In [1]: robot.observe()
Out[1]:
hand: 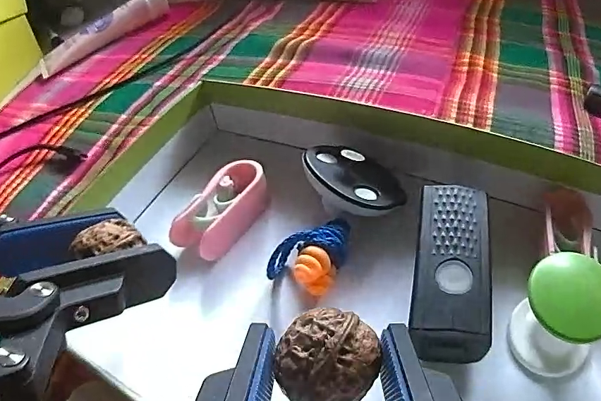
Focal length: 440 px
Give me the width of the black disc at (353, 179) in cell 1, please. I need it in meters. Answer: 0.040
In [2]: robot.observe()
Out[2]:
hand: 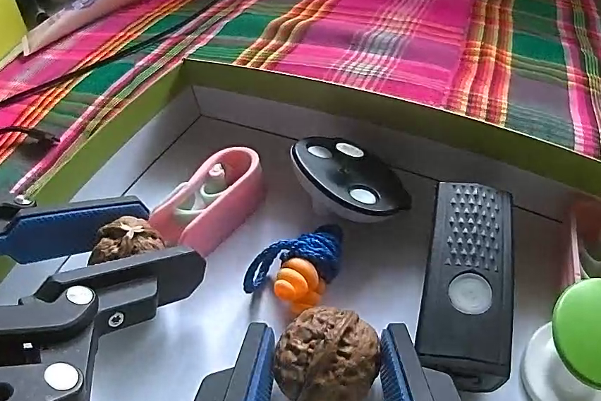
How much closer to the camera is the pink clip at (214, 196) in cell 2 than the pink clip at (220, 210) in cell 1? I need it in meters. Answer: 0.028
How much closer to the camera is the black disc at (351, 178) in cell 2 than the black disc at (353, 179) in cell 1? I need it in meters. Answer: 0.025
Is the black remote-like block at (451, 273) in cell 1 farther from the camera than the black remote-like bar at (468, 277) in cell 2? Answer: yes
